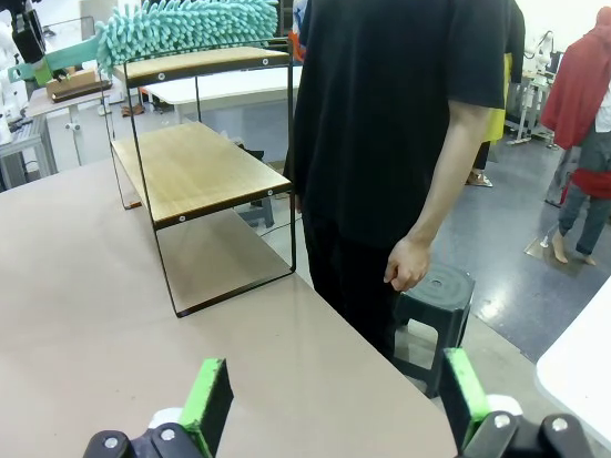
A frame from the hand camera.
| distance from the shelf near column 196, row 169 to the point at column 535, row 191 | 318 centimeters. |
| distance the point at column 301, row 298 to the point at column 321, row 148 | 32 centimeters. |
| the shelf near column 196, row 169 z-depth | 62 centimeters. |
| far object the point at column 321, row 148 vs the point at column 301, row 298 | The point at column 321, row 148. |
